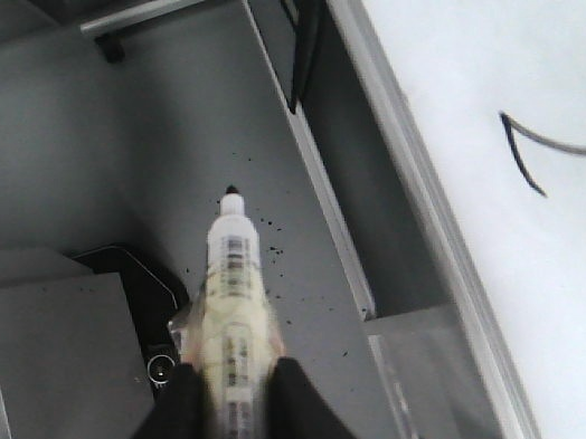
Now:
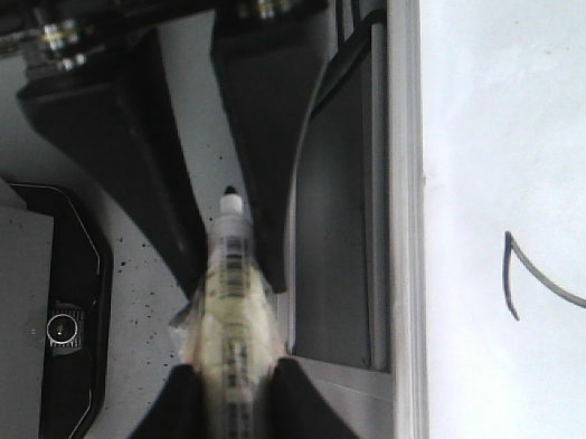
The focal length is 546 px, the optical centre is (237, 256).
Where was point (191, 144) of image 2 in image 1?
[218, 158]
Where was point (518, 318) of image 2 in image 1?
[546, 195]
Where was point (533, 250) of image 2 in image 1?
[531, 119]
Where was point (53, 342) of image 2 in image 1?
[158, 384]
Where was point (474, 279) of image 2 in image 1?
[489, 173]
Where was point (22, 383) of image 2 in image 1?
hidden
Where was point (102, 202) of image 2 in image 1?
[157, 241]
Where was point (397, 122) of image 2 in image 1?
[360, 54]
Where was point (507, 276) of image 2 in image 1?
[518, 156]
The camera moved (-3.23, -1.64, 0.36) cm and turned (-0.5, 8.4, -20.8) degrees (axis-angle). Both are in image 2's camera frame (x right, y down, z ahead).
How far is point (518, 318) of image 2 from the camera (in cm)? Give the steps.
In image 1: (546, 195)
Lens distortion: small
Without the rotation = (546, 195) rotated by (0.5, -8.4, 20.8) degrees = (451, 287)
Parallax in x = 451 - 518 = -67 px
Pixels from centre = 451 - 237 = 214 px
Depth = (focal length × move right - pixels from centre × move ahead) / parallax = (546 × (-3.23) - 214 × 0.36) / (-67) = (-1763.58 - 77.04) / (-67) = -1840.62 / (-67) = 27.5 cm
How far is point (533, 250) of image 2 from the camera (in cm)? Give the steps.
In image 1: (531, 119)
Lens distortion: small
Without the rotation = (531, 119) rotated by (0.5, -8.4, 20.8) degrees = (464, 216)
Parallax in x = 464 - 533 = -69 px
Pixels from centre = 464 - 237 = 227 px
Depth = (focal length × move right - pixels from centre × move ahead) / parallax = (546 × (-3.23) - 227 × 0.36) / (-69) = (-1763.58 - 81.72) / (-69) = -1845.3 / (-69) = 26.7 cm
